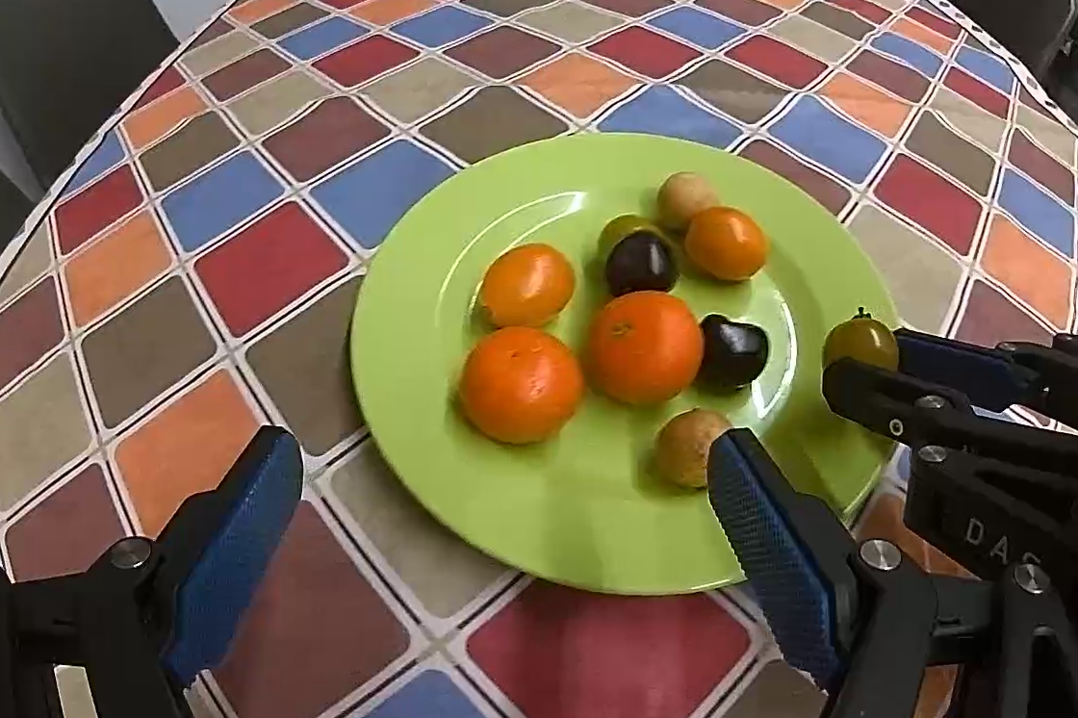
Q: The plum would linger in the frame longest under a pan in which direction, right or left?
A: Right
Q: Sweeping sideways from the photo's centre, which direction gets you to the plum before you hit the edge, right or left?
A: Right
